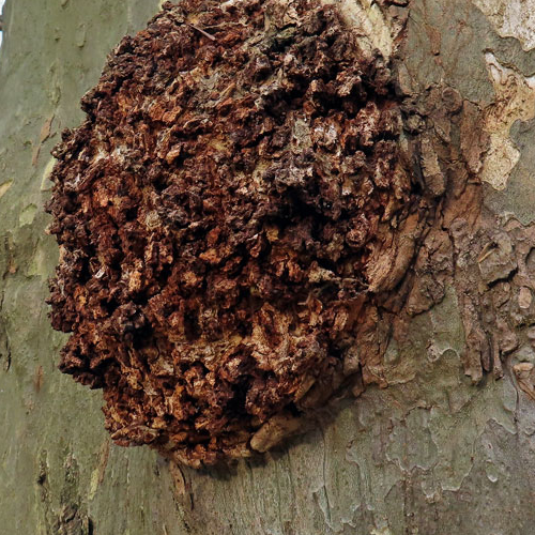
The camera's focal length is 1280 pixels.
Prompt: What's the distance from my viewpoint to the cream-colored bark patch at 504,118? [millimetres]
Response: 927

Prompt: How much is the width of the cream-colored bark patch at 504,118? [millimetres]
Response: 36

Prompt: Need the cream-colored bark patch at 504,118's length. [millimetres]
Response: 86

